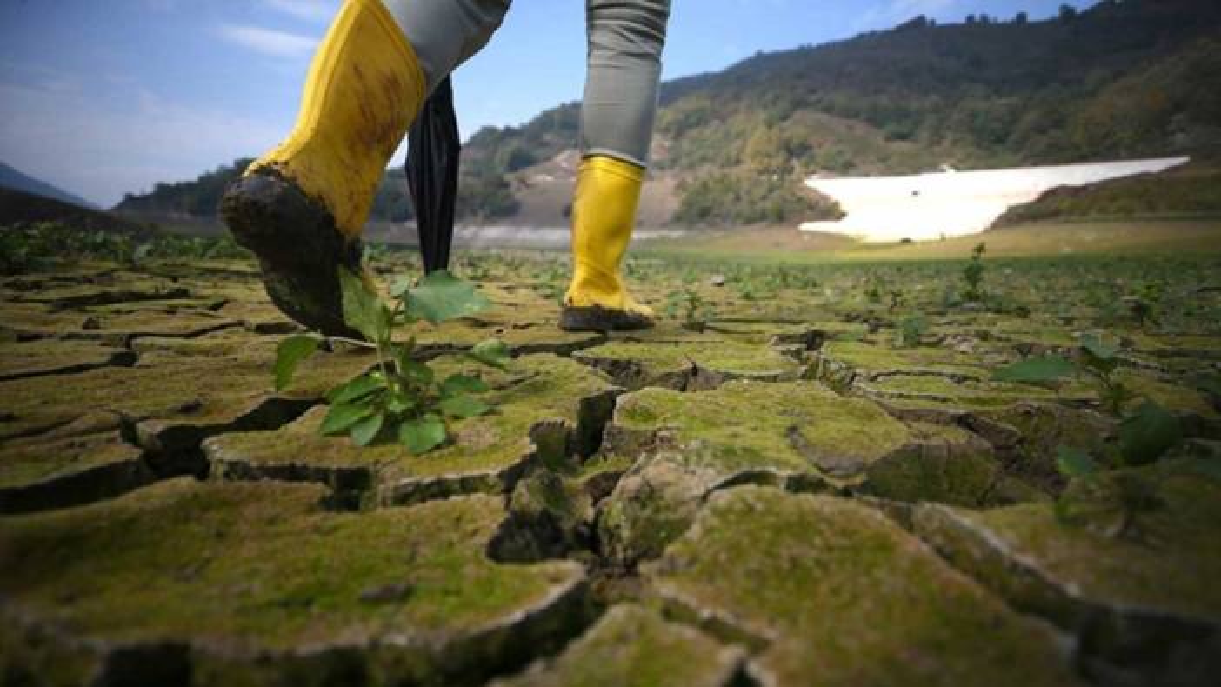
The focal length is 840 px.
How far from the yellow rubber boot @ (x=604, y=247) is the spot at (x=646, y=49)?
From the spot at (x=646, y=49) to the yellow rubber boot @ (x=604, y=247) it is 0.32 m.

Tell me which of the spot at (x=1032, y=566) and the spot at (x=602, y=68) is more distant from the lens.
Seen from the camera, of the spot at (x=1032, y=566) and the spot at (x=602, y=68) the further one is the spot at (x=602, y=68).

Depth estimate for the yellow rubber boot @ (x=604, y=247), please.
Along the camera's viewing axis, the yellow rubber boot @ (x=604, y=247) is 1.36 m out.

Tell which is farther away: the spot at (x=1065, y=590) or the spot at (x=646, y=49).
Between the spot at (x=1065, y=590) and the spot at (x=646, y=49), the greater distance from the camera belongs to the spot at (x=646, y=49).

Judging from the image, how far is the spot at (x=1065, y=590) from the spot at (x=1032, y=566)?
From the spot at (x=1065, y=590) to the spot at (x=1032, y=566) it is 0.03 m.

